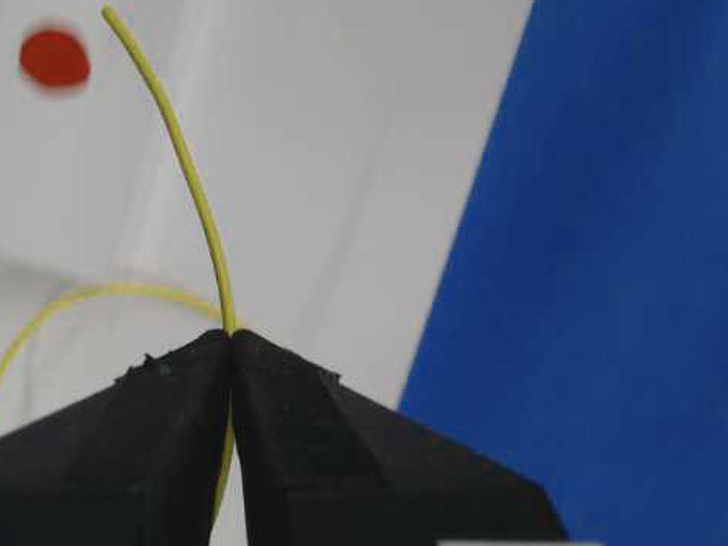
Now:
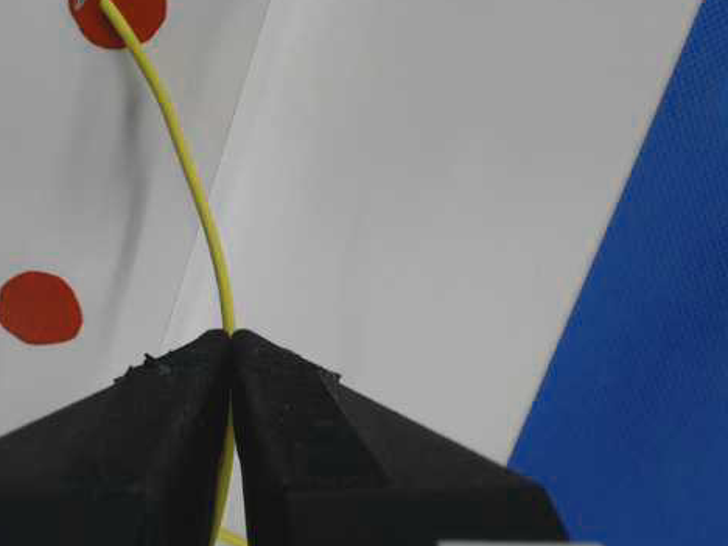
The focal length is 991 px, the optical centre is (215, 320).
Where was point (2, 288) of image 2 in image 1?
[25, 42]
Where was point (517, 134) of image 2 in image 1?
out of view
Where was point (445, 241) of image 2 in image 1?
[393, 32]
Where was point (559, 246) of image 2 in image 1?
[488, 37]
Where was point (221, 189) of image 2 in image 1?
out of view
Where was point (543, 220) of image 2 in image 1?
[474, 14]
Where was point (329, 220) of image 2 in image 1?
[294, 12]
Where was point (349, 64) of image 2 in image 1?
out of view
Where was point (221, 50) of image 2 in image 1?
out of view
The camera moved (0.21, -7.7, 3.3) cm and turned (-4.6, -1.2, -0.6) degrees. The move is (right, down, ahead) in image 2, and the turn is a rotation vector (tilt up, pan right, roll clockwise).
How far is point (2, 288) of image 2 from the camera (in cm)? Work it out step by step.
Match in image 1: (25, 42)
Lens distortion: small
Corrected for the turn = (25, 42) rotated by (4.6, 1.2, 0.6) degrees = (45, -47)
Parallax in y = -47 - 288 = -335 px
Pixels from centre = -47 - 320 = -367 px
Depth = (focal length * move down - pixels from centre * move ahead) / parallax = (991 * (-7.7) - (-367) * 3.3) / (-335) = (-7630.7 - (-1211.1)) / (-335) = -6419.6 / (-335) = 19.2 cm
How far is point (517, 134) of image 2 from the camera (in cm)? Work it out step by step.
Match in image 1: out of view, so can't triangulate
Depth by eye: about 20.8 cm
